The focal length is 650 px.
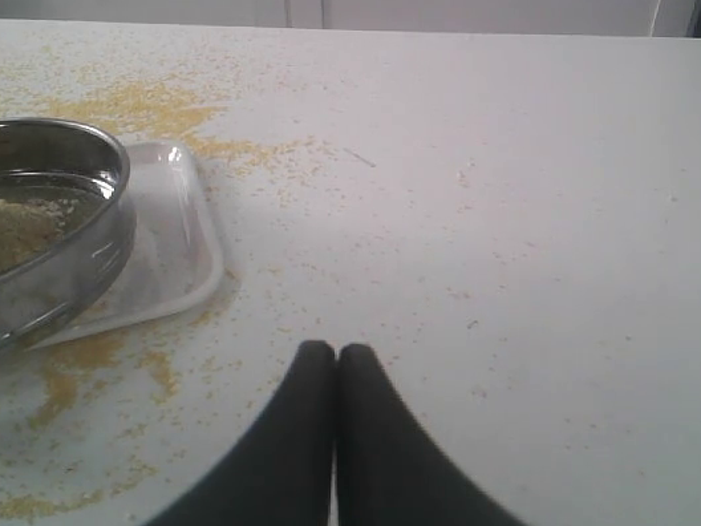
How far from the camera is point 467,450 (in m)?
0.299

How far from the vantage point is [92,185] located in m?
0.437

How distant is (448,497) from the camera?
2.89 inches

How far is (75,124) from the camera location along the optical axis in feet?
1.385

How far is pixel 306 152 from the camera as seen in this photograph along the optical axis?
0.499 metres

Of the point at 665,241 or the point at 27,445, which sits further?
the point at 665,241

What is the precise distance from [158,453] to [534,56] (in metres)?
0.500

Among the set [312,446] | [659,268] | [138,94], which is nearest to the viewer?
[312,446]

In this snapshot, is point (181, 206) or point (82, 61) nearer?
point (181, 206)

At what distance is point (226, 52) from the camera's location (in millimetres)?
650

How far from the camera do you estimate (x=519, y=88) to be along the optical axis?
57.0cm

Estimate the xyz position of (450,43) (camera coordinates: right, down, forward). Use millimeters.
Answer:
(101, -222, 650)

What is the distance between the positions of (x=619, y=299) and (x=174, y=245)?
26.4 cm

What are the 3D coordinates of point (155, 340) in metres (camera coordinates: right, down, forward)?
(-0.103, 0.041, 0.351)

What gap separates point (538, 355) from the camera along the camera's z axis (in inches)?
13.37

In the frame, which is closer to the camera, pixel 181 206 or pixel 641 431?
pixel 641 431

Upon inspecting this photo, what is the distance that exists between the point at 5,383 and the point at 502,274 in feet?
0.891

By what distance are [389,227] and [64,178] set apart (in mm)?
224

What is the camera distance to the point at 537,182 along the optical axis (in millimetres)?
458

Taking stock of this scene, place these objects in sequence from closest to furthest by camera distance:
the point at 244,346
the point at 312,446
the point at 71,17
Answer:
the point at 312,446, the point at 244,346, the point at 71,17

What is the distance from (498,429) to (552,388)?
3.8 centimetres

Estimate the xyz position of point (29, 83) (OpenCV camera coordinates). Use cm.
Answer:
(-30.1, -16.9, 60.2)

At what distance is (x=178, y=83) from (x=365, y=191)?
0.828 feet
